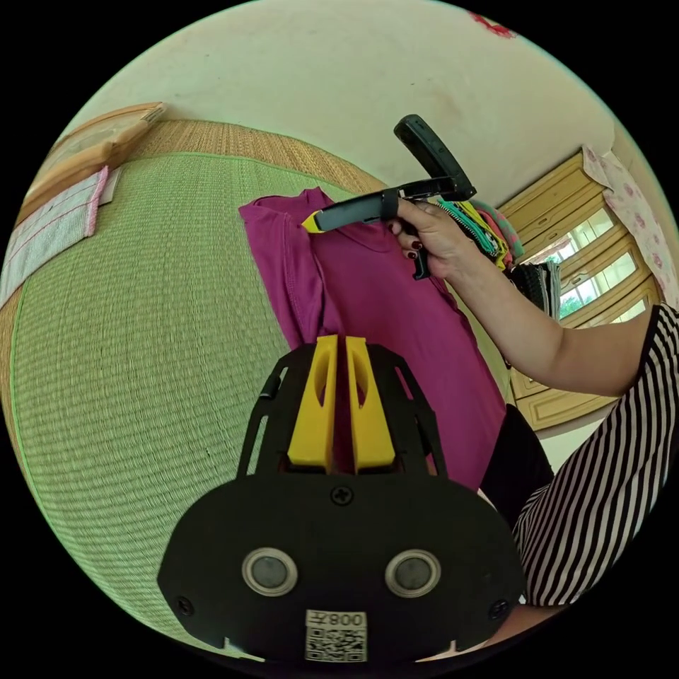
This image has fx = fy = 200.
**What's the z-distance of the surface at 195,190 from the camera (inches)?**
9.5 inches

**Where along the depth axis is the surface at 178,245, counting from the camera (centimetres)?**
20.3 centimetres

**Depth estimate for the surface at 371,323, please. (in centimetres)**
36.7 centimetres

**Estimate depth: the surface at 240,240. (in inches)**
10.6 inches

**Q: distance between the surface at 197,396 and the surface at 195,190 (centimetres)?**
37.2 centimetres

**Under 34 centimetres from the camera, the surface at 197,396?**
Yes

